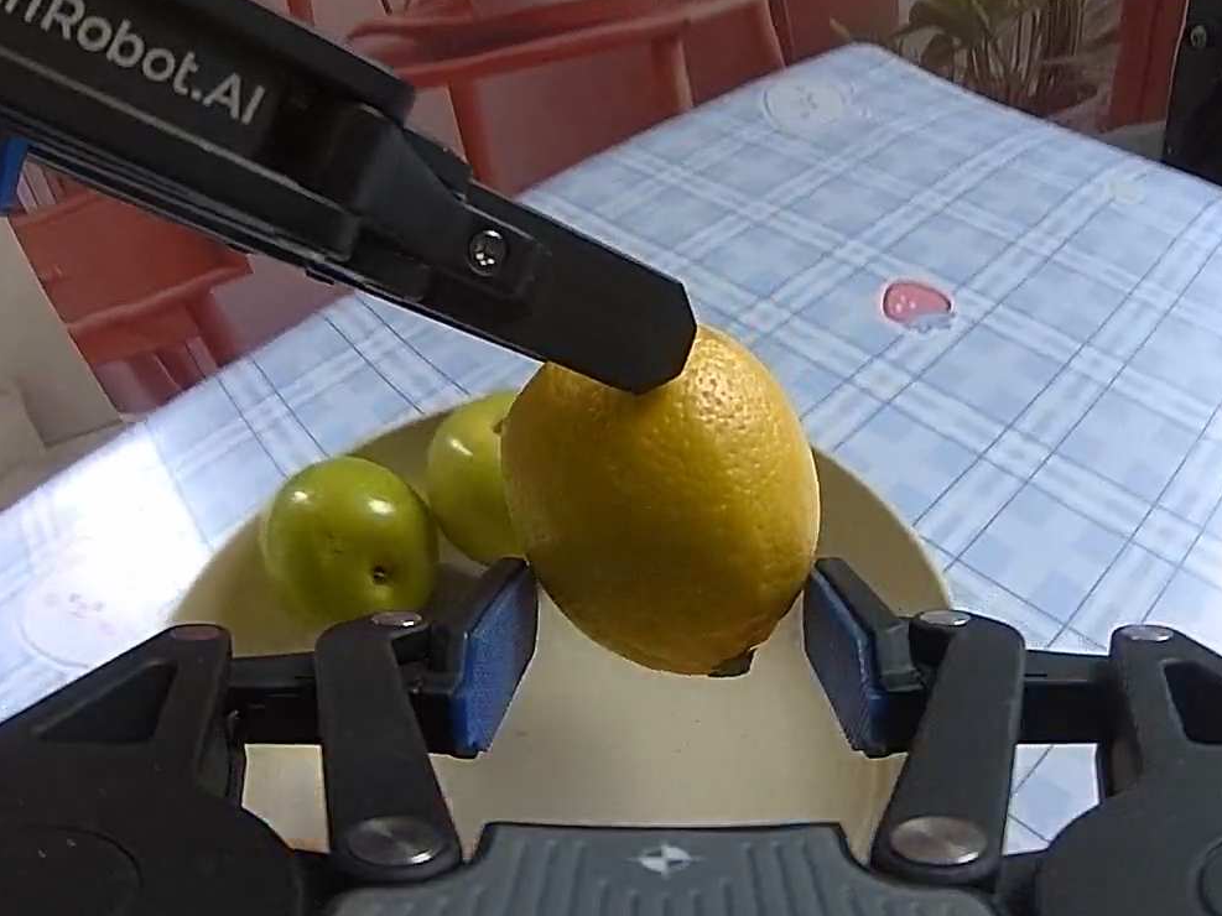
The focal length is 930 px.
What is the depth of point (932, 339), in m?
0.289
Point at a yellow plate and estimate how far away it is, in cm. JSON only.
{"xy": [606, 740], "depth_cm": 19.3}
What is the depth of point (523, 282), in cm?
10.6
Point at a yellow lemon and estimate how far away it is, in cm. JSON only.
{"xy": [667, 516], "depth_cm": 11.9}
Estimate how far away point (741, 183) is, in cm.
38.4
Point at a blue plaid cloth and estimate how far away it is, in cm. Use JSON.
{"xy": [1128, 394], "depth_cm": 25.6}
